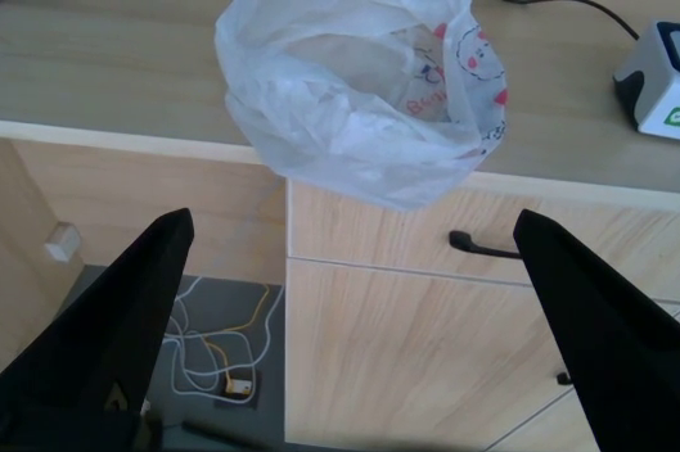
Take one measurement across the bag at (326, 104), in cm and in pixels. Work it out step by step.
Physical span: about 24.8 cm
Edge pixels: (226, 104), (504, 104)
Span in pixels = 504 - 226 = 278 px
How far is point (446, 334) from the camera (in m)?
0.554
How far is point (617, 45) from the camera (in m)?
0.513
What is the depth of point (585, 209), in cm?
36.4
